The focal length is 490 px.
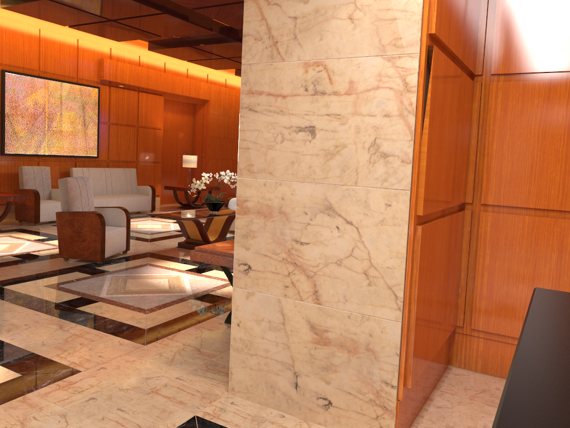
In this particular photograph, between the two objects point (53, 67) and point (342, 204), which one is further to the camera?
point (53, 67)

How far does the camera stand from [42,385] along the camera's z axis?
2.73 meters

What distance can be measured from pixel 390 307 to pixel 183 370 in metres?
1.44

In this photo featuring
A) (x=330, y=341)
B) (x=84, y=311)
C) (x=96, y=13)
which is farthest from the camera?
(x=96, y=13)

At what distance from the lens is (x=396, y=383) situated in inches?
88.7

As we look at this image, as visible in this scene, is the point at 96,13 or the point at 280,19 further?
the point at 96,13

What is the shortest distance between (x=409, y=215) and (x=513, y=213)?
1.18 meters

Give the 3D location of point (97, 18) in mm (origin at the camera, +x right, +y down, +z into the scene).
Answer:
(-2821, -2649, 7427)

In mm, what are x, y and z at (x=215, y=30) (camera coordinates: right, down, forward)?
(-1173, -2771, 8349)

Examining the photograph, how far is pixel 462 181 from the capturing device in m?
2.99

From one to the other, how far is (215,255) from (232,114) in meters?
10.7

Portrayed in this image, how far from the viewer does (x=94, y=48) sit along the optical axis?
32.7 ft

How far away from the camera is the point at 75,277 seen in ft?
16.5

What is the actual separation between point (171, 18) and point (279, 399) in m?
6.18

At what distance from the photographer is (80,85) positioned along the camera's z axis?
9692 millimetres

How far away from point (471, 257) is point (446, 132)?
3.42 feet

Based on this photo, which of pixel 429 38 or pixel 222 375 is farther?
pixel 222 375

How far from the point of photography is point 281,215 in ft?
8.26

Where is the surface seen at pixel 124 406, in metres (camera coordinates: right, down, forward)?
(-0.83, 1.10, 2.55)

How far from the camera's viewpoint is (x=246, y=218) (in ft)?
8.62

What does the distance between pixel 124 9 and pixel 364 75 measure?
18.8 ft

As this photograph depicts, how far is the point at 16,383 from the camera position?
9.01 feet

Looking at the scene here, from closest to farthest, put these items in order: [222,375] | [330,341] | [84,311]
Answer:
[330,341] < [222,375] < [84,311]
